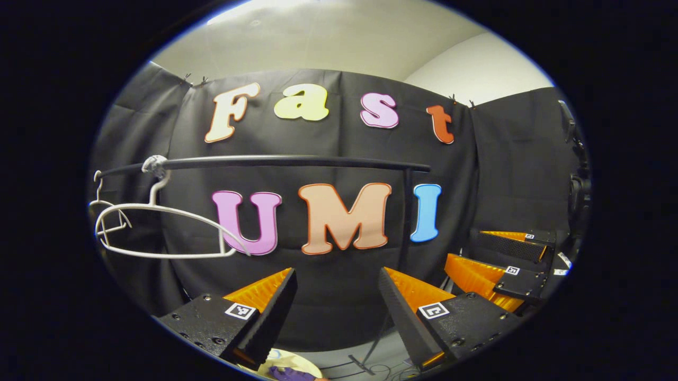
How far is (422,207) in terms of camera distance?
24.28 inches

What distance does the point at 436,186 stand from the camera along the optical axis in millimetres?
623

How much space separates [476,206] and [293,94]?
0.963 m

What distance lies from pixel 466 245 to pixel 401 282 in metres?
0.700

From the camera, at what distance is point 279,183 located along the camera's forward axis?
1.852 feet

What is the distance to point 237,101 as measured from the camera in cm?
55.7

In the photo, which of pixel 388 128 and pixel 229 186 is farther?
pixel 388 128

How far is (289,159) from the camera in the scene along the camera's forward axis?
0.778 ft

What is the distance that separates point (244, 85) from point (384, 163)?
2.716 ft

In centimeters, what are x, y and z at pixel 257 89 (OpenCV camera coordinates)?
(-36.0, -52.2, 55.9)

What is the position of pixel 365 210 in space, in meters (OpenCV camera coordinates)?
(0.095, 0.070, 0.581)

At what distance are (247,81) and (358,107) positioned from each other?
23.56 inches

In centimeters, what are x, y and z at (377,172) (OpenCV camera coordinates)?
(14.4, -8.4, 61.3)

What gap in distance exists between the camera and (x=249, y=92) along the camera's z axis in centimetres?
55.8

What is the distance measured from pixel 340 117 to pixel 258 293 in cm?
67.4

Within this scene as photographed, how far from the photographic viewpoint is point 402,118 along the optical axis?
65.8cm

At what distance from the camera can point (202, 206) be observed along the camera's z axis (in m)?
0.540

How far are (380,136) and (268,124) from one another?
0.452m

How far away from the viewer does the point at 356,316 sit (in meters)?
0.542

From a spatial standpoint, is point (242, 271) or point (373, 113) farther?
point (373, 113)
